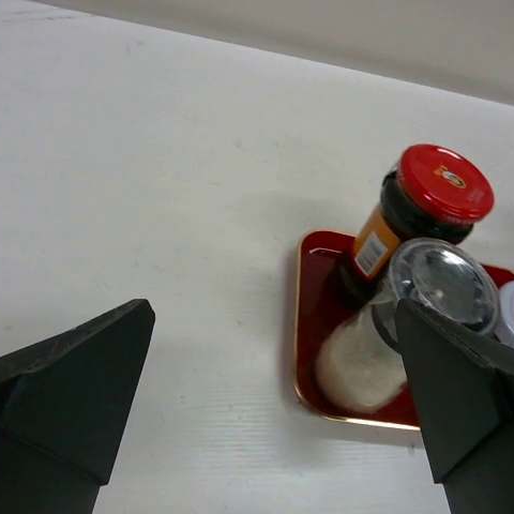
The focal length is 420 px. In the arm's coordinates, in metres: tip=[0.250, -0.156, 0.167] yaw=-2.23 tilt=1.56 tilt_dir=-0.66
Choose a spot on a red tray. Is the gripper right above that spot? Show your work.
Red tray: pixel (320, 313)
Going straight down, the gripper lands at: (208, 435)
Error right in the picture ≈ 0.078 m
Error up in the picture ≈ 0.100 m
Picture right, in the arm's axes = (cos(yaw), sin(yaw)) = (cos(-2.23), sin(-2.23)) = (-0.612, -0.790)
Picture up, in the arm's axes = (-sin(yaw), cos(yaw)) = (0.790, -0.612)
Move = error right × picture right + error up × picture up = 0.078 × (-0.612, -0.790) + 0.100 × (0.790, -0.612) = (0.031, -0.123) m
Goal = tip + move = (0.250, -0.156) + (0.031, -0.123) = (0.281, -0.279) m
Length of the move = √(0.031² + (-0.123)²) = 0.127 m
Lined up (within 0.02 m)? 0.127 ≥ 0.02, so no
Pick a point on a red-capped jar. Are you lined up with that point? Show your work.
Red-capped jar: pixel (435, 193)
Going straight down, the gripper lands at: (208, 435)
Error right in the picture ≈ 0.103 m
Error up in the picture ≈ 0.109 m
Picture right, in the arm's axes = (cos(yaw), sin(yaw)) = (cos(-2.23), sin(-2.23)) = (-0.612, -0.790)
Picture up, in the arm's axes = (-sin(yaw), cos(yaw)) = (0.790, -0.612)
Move = error right × picture right + error up × picture up = 0.103 × (-0.612, -0.790) + 0.109 × (0.790, -0.612) = (0.023, -0.148) m
Goal = tip + move = (0.250, -0.156) + (0.023, -0.148) = (0.273, -0.304) m
Length of the move = √(0.023² + (-0.148)²) = 0.150 m
Lined up (within 0.02 m)? 0.150 ≥ 0.02, so no
